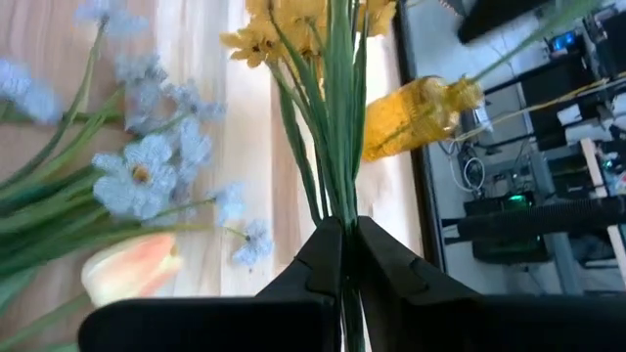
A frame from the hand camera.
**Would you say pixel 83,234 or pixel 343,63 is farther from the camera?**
Between pixel 83,234 and pixel 343,63, the more distant from the lens is pixel 83,234.

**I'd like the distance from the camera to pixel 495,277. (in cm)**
The scene depth at pixel 495,277 is 263.5 centimeters.

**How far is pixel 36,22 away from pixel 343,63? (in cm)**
Measured point to point, pixel 36,22 and pixel 343,63 are 18.5 centimeters apart.

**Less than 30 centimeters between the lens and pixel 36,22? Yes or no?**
yes

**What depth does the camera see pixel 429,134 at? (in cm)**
From where the picture was taken, pixel 429,134 is about 30.8 centimeters away.

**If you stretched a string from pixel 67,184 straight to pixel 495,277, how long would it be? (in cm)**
The Euclidean distance from pixel 67,184 to pixel 495,277 measures 308.3 centimeters.

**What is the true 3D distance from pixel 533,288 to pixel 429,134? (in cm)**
The 3D distance between pixel 533,288 and pixel 429,134 comes to 352.2 centimeters.

